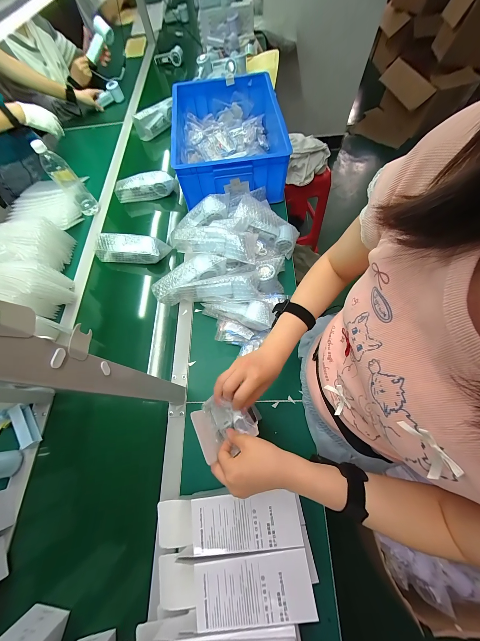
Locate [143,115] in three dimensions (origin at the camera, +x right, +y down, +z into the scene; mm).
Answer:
(-390, -827, 888)

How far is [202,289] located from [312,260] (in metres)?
0.97

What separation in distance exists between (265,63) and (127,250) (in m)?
1.17

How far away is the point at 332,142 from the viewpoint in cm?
179.9

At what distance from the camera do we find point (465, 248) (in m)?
0.15

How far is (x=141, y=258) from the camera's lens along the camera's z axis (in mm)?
677

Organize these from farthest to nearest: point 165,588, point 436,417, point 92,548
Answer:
1. point 92,548
2. point 165,588
3. point 436,417

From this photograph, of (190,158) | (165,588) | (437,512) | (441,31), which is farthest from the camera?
(441,31)

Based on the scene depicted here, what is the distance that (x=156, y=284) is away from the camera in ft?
1.91

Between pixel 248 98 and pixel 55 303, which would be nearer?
pixel 55 303

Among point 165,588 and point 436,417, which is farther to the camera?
point 165,588

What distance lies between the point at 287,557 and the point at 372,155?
265.6 cm

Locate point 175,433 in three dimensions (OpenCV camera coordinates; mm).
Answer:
(-150, 264, 512)

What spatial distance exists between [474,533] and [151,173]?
104.9cm

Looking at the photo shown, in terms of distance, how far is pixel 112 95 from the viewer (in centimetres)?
101.0

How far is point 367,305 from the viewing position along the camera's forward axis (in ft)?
0.77

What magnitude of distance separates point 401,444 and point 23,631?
26.14 inches

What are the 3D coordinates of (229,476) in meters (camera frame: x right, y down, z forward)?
(-0.013, 0.191, 0.270)

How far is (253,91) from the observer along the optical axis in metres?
0.78

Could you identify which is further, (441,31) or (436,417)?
(441,31)

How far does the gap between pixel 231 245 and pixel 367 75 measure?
8.190 feet

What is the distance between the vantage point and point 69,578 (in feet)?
1.64

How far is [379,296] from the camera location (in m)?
0.22
